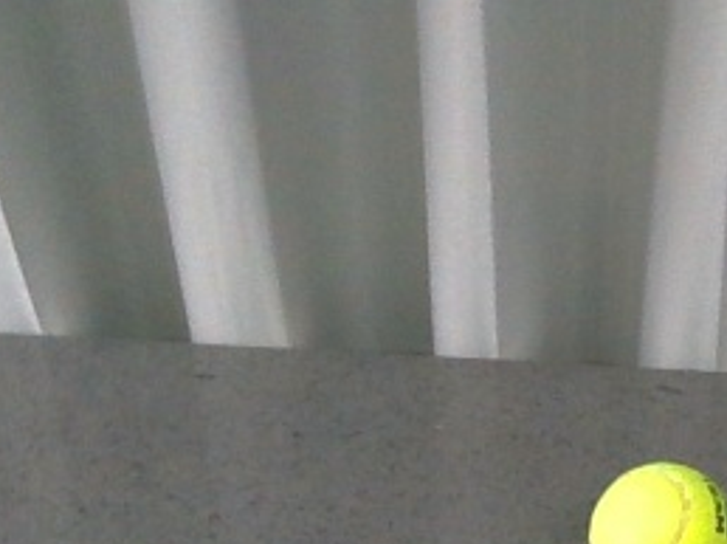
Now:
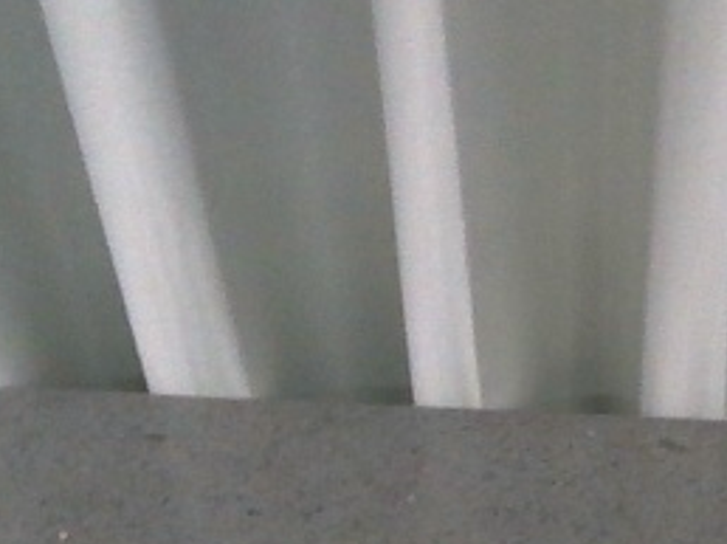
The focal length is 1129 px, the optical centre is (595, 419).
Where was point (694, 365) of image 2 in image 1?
[689, 320]
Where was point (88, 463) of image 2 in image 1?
[144, 396]
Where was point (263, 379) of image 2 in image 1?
[301, 331]
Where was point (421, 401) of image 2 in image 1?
[442, 352]
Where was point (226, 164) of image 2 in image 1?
[279, 130]
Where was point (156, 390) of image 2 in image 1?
[202, 340]
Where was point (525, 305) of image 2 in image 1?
[539, 264]
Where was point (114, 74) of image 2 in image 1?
[187, 44]
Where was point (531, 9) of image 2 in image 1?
out of view
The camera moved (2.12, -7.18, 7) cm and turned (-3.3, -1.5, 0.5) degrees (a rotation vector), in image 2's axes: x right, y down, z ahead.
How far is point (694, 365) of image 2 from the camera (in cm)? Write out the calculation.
In image 1: (689, 320)
Lens distortion: small
Without the rotation = (689, 320) rotated by (3.3, 1.5, -0.5) degrees = (718, 253)
Shift in y = 253 - 365 = -112 px
Pixels from centre = 253 - 419 = -166 px
Depth = (focal length * move down - pixels from centre * move ahead) / shift = (1129 * (-7.18) - (-166) * 7) / (-112) = (-8106.22 - (-1162)) / (-112) = -6944.22 / (-112) = 62.0 cm
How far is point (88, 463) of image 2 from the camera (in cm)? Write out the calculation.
In image 1: (144, 396)
Lens distortion: small
Without the rotation = (144, 396) rotated by (3.3, 1.5, -0.5) degrees = (176, 335)
Shift in y = 335 - 463 = -128 px
Pixels from centre = 335 - 419 = -84 px
Depth = (focal length * move down - pixels from centre * move ahead) / shift = (1129 * (-7.18) - (-84) * 7) / (-128) = (-8106.22 - (-588)) / (-128) = -7518.22 / (-128) = 58.7 cm
